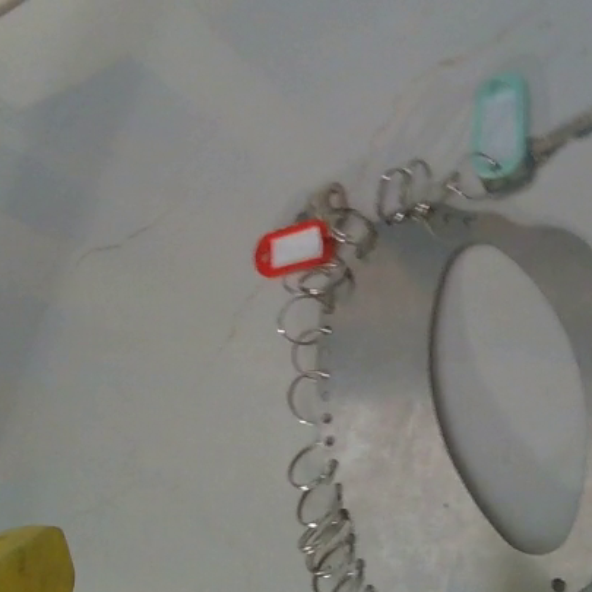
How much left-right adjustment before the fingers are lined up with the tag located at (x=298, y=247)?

2.6 cm to the left

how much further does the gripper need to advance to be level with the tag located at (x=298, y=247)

19.4 cm

